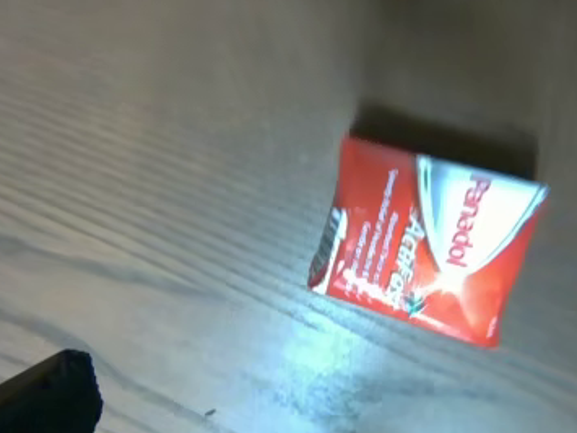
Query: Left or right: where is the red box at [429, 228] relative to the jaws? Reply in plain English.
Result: With the gripper as reference, the red box at [429, 228] sits to the right.
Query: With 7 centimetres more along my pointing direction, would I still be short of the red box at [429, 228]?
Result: Yes.
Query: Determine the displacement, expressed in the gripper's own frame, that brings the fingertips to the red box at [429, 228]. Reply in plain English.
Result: Measured from the fingertips in the tool frame, the red box at [429, 228] lies 3.9 centimetres to the right, 3.6 centimetres down and 11.2 centimetres forward.
